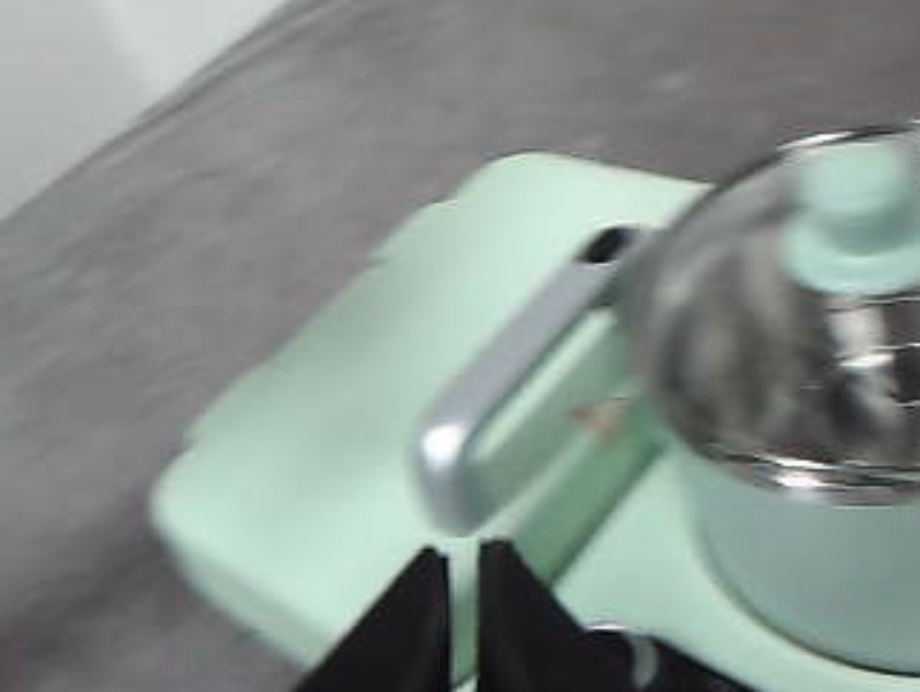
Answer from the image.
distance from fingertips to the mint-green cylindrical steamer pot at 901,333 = 29 cm
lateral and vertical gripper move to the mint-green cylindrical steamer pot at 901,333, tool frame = right 13 cm, down 8 cm
